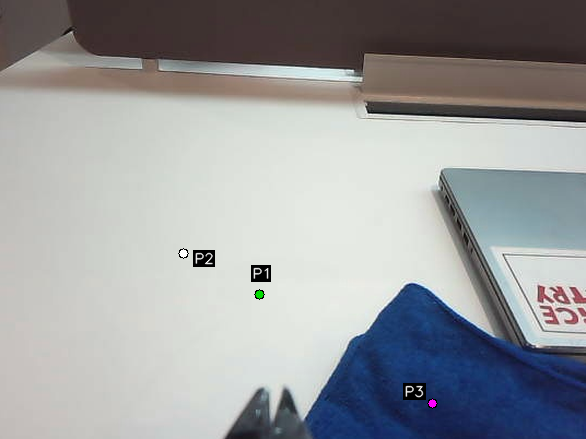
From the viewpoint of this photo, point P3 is 9.9 inches away.
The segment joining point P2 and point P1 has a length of 2.9 inches.
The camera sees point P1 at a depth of 13.4 inches.
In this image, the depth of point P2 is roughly 14.8 inches.
